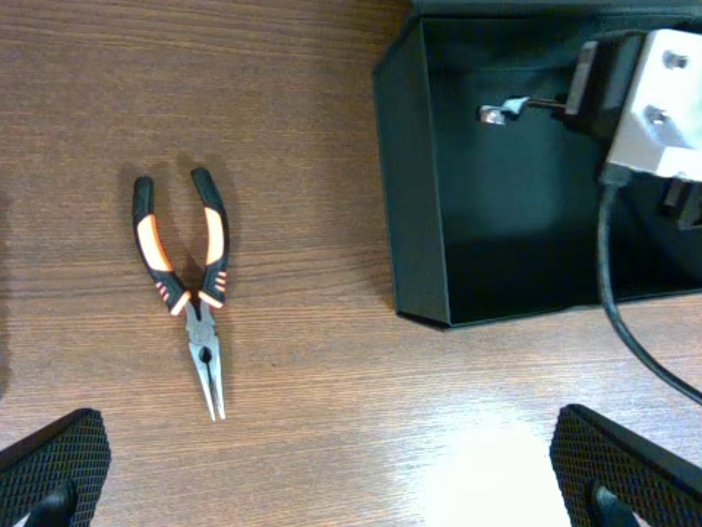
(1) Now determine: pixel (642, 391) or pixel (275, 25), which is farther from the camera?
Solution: Pixel (642, 391).
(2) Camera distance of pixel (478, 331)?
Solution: 36.7 centimeters.
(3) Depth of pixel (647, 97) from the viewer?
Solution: 19.0 centimeters.
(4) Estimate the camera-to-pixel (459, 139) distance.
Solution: 36.1 centimeters.
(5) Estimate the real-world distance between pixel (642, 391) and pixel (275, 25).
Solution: 41.1 centimeters.
